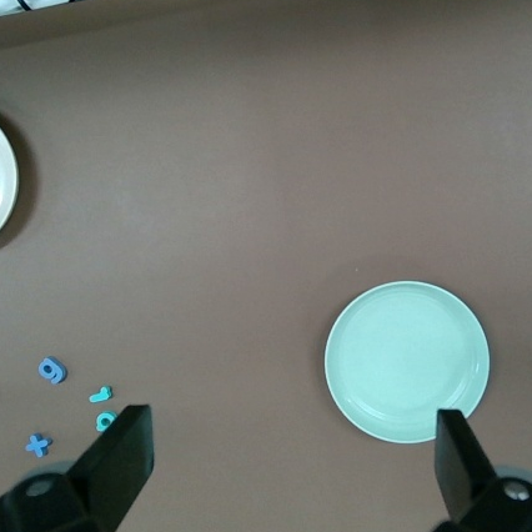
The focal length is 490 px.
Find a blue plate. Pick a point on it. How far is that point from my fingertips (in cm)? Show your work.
Where the fingertips would meet: at (298, 418), depth ≈ 16.4 cm
Blue plate: at (406, 354), depth ≈ 59.9 cm
Forward = object depth - fingertip depth = 59.9 - 16.4 = 43.5 cm
Right of the fingertips ≈ 10.5 cm
Down from the fingertips ≈ 7.8 cm
Straight-line distance = sqrt(forward^2 + right^2 + down^2) = sqrt(43.5^2 + 10.5^2 + 7.8^2) = 45.4 cm
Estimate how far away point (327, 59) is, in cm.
59.3
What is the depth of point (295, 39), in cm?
59.4
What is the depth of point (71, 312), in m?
0.616
